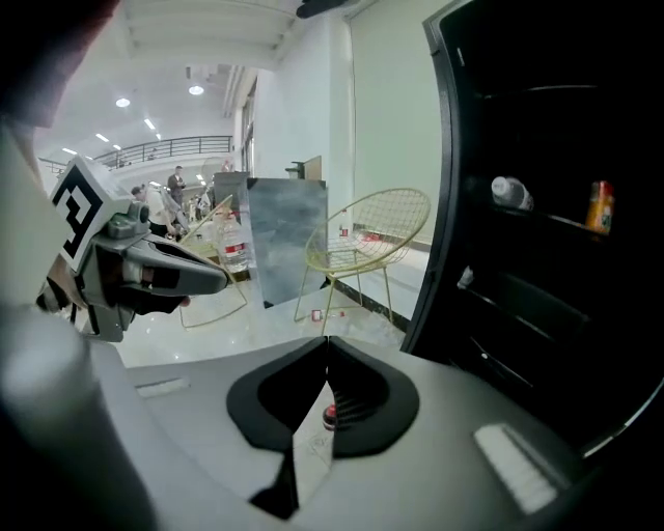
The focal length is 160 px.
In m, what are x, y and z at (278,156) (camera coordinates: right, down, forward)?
(-0.567, -1.184, 1.556)

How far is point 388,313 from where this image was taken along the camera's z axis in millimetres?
850

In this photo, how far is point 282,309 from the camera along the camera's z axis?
989 mm

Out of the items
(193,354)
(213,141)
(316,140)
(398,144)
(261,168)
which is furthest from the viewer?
(213,141)

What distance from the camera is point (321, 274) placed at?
118.9cm

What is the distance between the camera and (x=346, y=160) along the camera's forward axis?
1009 mm

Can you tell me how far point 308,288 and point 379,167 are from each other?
3.203ft

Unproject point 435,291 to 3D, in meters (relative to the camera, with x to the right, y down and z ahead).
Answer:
(0.185, 0.056, 0.237)

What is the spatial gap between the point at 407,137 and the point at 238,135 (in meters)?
5.950

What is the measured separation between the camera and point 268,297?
973 millimetres

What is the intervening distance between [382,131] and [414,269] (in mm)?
871

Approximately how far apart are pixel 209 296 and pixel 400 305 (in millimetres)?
1382

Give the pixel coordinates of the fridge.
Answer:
[519,310]

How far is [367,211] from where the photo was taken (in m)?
1.062

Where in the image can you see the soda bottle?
[330, 417]

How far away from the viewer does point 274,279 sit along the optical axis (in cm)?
96.4

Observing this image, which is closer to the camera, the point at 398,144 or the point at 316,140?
the point at 398,144

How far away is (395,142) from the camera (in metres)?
0.759

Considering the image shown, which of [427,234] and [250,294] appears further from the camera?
[250,294]
